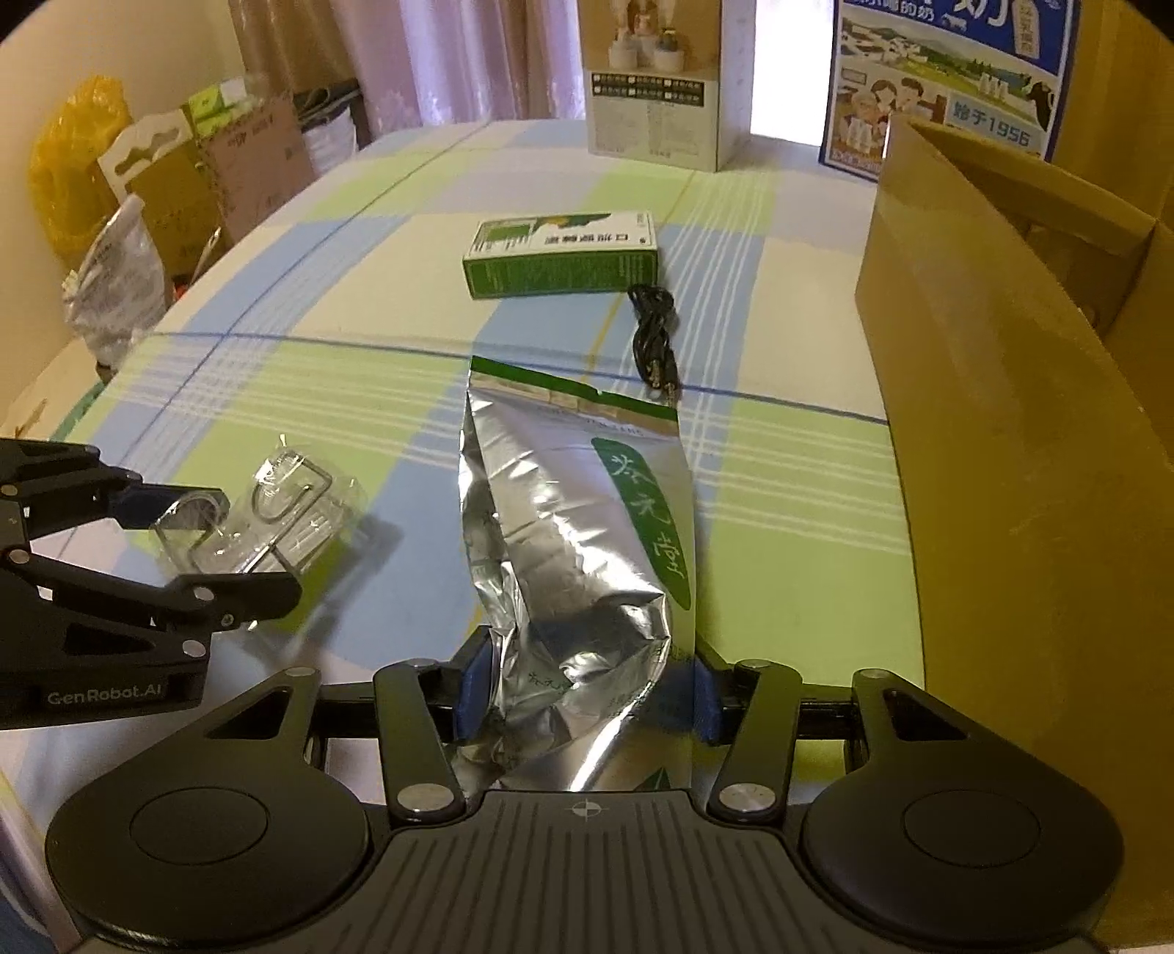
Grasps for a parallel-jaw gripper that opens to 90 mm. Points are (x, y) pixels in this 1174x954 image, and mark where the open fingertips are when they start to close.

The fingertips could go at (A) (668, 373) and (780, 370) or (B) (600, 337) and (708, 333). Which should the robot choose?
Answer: B

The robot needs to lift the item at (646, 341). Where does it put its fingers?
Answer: [[612, 342], [692, 340]]

